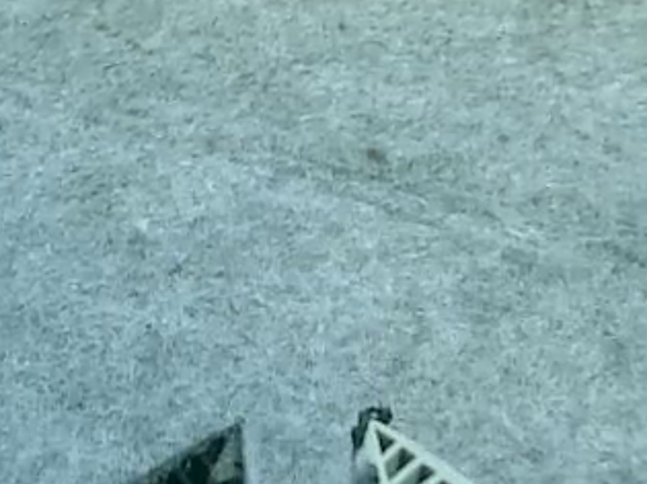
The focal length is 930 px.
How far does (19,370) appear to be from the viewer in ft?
0.710

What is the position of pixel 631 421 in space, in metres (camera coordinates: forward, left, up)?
(0.186, -0.061, -0.036)

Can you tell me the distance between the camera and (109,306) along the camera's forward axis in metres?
0.223

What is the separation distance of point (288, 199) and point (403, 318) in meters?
0.046

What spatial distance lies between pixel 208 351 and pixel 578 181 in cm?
9.5

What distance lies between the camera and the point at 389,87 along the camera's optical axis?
25.0 centimetres

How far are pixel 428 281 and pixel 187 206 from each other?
0.067 meters

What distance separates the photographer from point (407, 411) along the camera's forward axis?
194 millimetres

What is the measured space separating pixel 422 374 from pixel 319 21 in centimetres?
11.8

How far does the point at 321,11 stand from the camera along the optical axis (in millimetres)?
272

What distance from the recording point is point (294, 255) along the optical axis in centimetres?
22.3

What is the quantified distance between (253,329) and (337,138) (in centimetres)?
5.9

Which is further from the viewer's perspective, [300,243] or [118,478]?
[300,243]

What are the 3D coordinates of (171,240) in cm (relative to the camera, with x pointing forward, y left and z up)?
(23.2, 3.8, 0.0)

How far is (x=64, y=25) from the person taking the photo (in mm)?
289

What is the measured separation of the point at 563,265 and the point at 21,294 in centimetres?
13.1

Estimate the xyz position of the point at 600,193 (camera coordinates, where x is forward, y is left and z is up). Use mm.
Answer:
(219, -64, 11)

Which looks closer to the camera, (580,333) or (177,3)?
(580,333)

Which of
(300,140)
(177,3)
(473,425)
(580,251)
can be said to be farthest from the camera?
(177,3)

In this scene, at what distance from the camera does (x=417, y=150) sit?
23.5cm

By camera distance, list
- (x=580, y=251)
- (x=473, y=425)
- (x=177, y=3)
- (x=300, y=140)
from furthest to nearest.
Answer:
(x=177, y=3), (x=300, y=140), (x=580, y=251), (x=473, y=425)

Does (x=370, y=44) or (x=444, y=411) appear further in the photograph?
(x=370, y=44)

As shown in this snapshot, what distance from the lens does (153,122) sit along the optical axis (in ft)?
0.846
